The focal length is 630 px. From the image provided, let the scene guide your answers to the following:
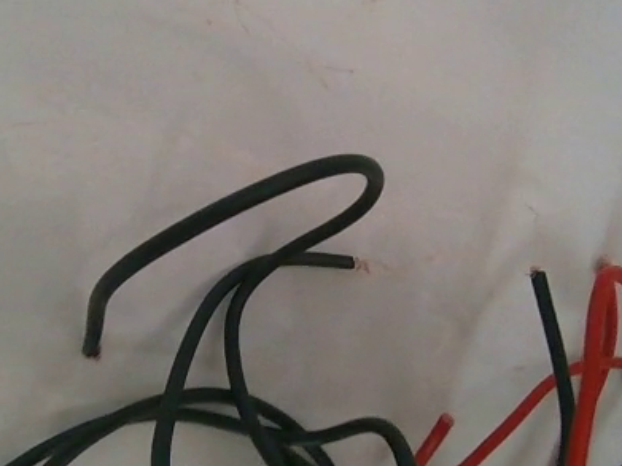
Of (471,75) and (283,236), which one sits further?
(471,75)

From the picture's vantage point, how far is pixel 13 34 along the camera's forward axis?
11.8 centimetres

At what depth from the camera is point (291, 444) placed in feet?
0.451

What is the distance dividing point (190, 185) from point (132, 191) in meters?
0.012

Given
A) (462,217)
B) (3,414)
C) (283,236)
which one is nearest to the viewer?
(3,414)

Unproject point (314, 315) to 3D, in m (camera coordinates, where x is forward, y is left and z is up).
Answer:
(0.146, -0.001, -0.019)

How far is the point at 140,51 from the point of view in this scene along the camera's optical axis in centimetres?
13.0

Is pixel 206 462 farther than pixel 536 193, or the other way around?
pixel 536 193

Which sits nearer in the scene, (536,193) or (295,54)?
(295,54)

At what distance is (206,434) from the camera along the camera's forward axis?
13.3 cm

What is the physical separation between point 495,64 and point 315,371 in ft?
0.307

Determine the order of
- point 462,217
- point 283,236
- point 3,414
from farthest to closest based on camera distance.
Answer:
1. point 462,217
2. point 283,236
3. point 3,414

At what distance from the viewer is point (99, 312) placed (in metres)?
0.120

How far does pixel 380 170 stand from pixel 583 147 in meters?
0.070

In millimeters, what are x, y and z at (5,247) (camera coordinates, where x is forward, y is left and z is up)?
(116, 59, -3)

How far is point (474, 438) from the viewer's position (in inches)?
6.53

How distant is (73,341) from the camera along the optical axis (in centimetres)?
12.1

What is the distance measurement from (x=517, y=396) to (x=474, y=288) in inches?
1.31

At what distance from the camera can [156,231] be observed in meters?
0.130

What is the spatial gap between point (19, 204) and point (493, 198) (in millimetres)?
117

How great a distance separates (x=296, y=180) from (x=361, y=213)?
2.0 cm

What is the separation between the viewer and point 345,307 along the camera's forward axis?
0.149m

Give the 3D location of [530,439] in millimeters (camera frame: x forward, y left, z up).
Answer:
(175, -60, -57)
